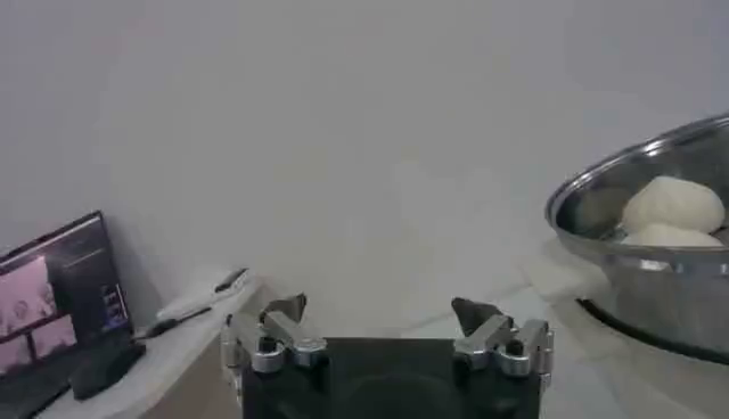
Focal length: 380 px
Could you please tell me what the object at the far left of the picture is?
It appears to be a laptop with its screen switched on.

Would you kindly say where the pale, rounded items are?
Inside the metal pan.

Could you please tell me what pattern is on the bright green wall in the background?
The wall is plain and greyish-white, not green.

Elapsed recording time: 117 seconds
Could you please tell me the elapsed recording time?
117 seconds.

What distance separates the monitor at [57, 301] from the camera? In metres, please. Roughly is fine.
0.76 metres.

